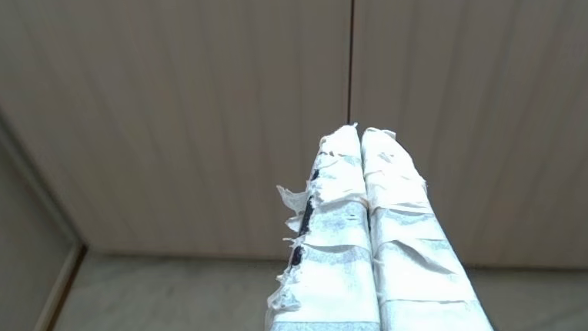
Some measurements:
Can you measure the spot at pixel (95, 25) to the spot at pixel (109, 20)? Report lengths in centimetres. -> 1.8 cm or so.
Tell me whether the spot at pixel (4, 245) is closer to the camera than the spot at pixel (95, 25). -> no
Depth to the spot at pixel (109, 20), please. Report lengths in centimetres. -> 52.1 cm or so.
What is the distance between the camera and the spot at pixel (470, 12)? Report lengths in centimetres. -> 47.8 cm.
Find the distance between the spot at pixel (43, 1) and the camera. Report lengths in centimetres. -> That's 51.2 cm.
